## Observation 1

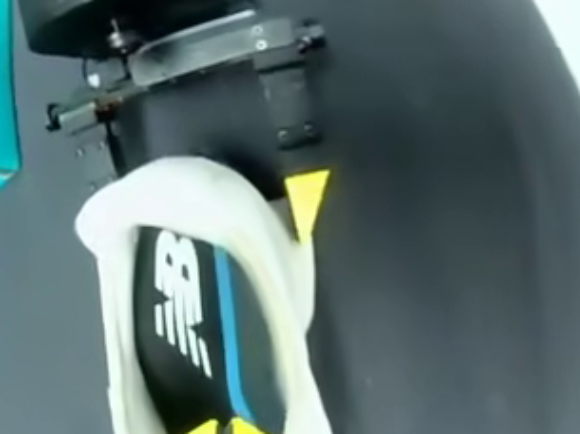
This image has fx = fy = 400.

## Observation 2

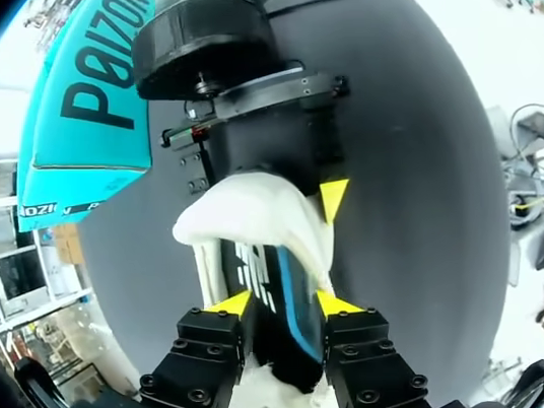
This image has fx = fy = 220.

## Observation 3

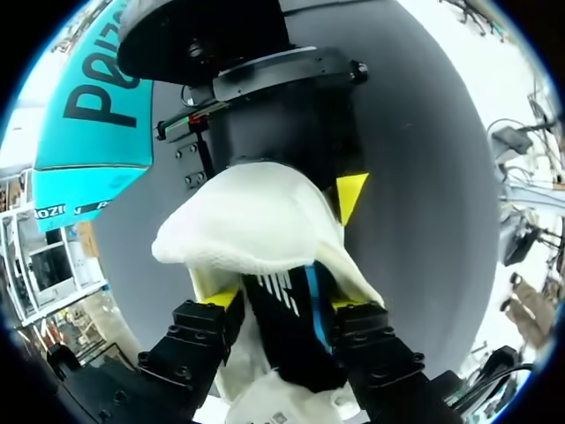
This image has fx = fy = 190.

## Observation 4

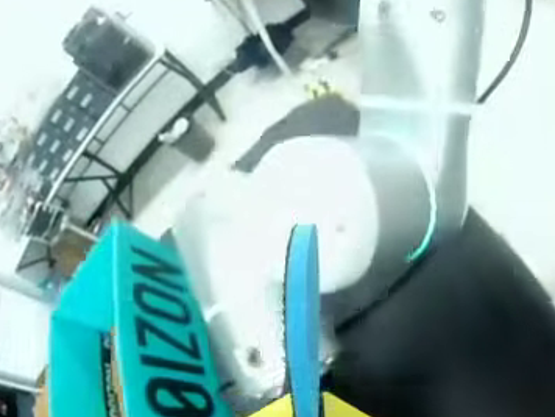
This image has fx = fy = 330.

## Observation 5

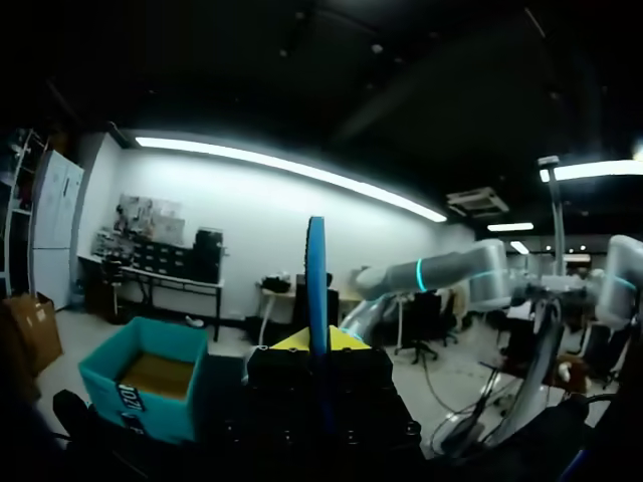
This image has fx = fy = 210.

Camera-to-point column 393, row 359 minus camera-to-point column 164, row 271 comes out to 363 mm.
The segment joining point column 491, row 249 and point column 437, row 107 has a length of 2591 mm.
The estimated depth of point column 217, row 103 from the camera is 2343 mm.
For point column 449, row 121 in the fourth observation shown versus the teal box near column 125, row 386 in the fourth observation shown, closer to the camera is point column 449, row 121 in the fourth observation shown.
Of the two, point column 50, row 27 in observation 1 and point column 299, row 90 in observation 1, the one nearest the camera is point column 50, row 27 in observation 1.
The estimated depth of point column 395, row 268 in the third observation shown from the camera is 140 mm.
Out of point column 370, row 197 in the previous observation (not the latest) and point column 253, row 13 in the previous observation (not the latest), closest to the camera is point column 370, row 197 in the previous observation (not the latest).
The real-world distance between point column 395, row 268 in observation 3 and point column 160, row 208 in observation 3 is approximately 254 mm.
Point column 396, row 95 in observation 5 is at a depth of 1679 mm.
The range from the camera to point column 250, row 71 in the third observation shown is 78 mm.
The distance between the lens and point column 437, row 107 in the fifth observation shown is 1976 mm.
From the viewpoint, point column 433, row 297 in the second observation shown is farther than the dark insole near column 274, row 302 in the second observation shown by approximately 44 mm.
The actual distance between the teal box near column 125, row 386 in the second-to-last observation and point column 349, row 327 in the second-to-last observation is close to 253 mm.
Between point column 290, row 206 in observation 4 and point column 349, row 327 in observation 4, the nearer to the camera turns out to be point column 290, row 206 in observation 4.
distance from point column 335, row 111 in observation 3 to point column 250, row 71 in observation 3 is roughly 53 mm
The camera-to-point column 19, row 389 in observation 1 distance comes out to 241 mm.
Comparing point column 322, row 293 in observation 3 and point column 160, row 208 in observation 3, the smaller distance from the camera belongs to point column 322, row 293 in observation 3.
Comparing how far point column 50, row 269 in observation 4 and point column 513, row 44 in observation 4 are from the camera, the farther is point column 50, row 269 in observation 4.
